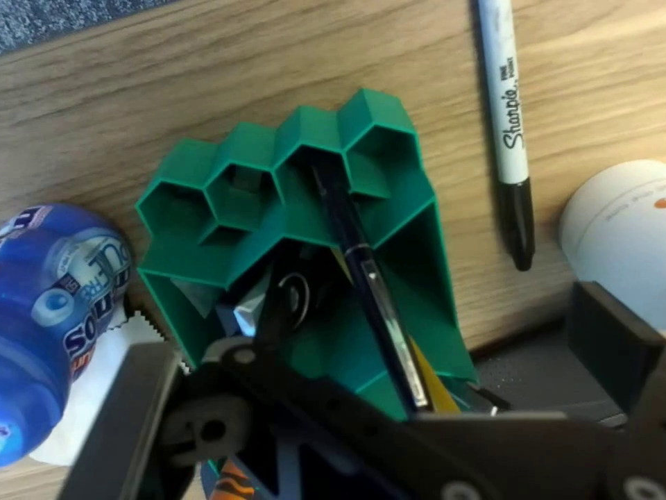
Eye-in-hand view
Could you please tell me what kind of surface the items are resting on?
A light wood-grain tabletop.

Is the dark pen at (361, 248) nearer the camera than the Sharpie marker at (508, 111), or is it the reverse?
the dark pen

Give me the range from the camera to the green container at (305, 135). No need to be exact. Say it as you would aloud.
one hundred seventy-four millimetres

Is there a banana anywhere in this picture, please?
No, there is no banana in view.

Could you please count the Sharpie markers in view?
There is one Sharpie marker in view.

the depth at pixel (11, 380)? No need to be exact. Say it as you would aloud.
one hundred fifty millimetres

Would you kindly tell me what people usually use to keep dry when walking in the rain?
An umbrella or a raincoat.

